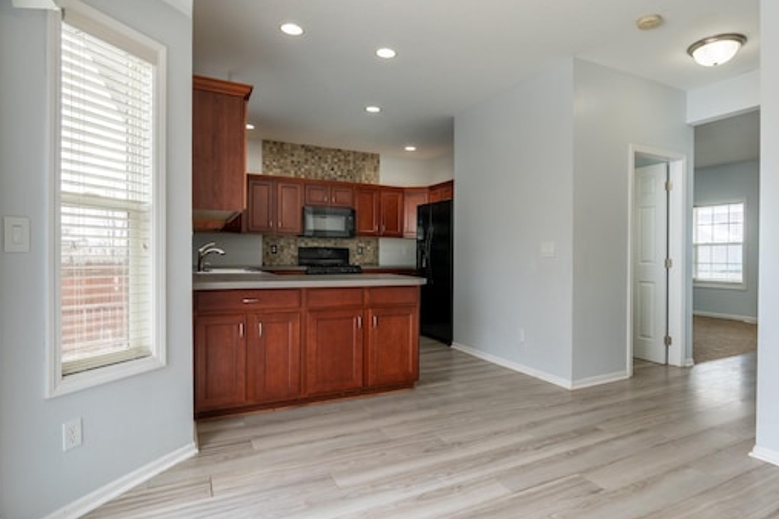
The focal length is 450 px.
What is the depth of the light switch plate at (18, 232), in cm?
166.5
